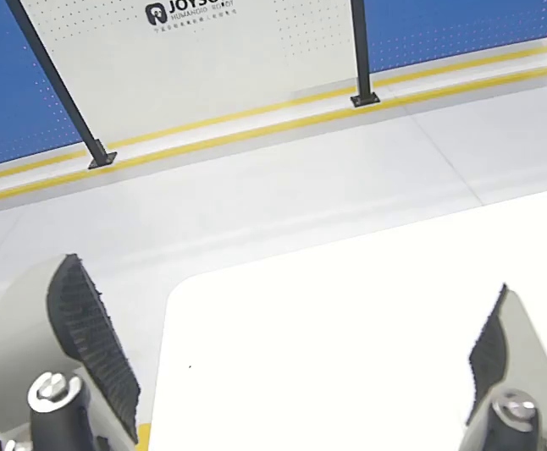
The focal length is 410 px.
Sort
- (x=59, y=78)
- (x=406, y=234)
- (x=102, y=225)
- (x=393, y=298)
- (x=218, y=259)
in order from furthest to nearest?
(x=59, y=78), (x=102, y=225), (x=218, y=259), (x=406, y=234), (x=393, y=298)

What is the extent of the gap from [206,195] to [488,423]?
178.7 centimetres

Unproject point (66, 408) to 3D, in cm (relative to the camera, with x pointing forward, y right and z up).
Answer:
(8.0, -4.2, -3.7)

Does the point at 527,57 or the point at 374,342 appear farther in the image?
the point at 527,57

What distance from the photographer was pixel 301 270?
1.303 ft

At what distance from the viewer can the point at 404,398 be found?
0.267m

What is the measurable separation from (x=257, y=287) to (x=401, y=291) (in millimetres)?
135

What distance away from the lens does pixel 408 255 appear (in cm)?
38.5

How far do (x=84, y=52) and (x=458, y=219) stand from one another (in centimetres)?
205.1

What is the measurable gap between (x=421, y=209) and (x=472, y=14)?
44.98 inches

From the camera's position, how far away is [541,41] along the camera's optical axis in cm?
204.5

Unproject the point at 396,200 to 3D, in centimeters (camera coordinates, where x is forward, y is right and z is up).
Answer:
(148.5, 45.3, 9.1)

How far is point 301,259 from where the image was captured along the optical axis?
0.412 metres

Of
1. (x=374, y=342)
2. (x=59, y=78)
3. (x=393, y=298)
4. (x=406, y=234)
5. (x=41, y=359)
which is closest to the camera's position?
(x=41, y=359)

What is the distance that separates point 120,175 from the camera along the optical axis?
2145mm

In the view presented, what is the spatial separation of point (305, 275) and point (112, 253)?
145.2cm

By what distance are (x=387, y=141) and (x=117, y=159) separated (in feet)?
4.716

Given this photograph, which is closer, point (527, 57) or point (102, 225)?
point (102, 225)

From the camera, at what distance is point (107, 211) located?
6.303 ft

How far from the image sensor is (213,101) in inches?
84.51

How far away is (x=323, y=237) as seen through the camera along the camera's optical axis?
4.715ft

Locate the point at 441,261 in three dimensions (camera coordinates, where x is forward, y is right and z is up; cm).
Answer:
(36.9, 15.8, -3.3)

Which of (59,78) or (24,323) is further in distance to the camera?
(59,78)
